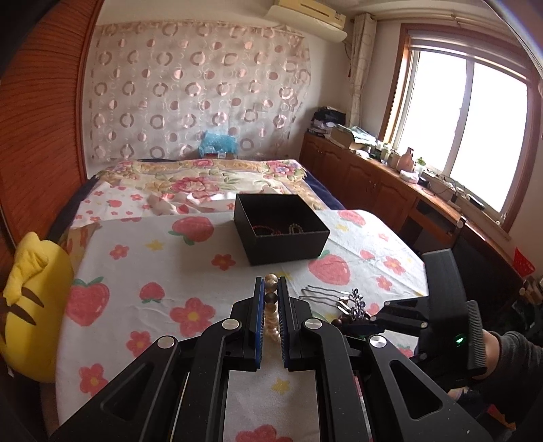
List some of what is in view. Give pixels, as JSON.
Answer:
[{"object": "pearl necklace", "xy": [270, 320]}, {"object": "yellow plush", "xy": [31, 306]}, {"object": "black box", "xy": [280, 231]}]

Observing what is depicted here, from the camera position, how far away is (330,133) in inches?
73.20

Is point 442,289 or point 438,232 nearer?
point 442,289

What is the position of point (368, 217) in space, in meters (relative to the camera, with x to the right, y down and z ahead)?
(0.263, -0.037, 0.523)

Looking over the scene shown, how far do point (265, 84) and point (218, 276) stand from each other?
2.063 meters

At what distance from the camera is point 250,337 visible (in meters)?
0.073

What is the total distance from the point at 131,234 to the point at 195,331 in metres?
0.215

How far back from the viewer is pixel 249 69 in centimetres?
155.1

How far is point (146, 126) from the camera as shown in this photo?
4.978 ft

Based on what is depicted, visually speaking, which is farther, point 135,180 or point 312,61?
point 312,61

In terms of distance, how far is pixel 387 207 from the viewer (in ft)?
4.460

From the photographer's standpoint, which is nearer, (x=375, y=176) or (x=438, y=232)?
(x=438, y=232)

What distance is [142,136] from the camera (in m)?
1.554

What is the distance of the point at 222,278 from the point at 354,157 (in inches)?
66.47

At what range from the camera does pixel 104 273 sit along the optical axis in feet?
0.744

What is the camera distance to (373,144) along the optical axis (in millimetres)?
1643

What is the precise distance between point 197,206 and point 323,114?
178.9 centimetres

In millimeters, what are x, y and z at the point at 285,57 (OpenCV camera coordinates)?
(147, -1739, 1550)
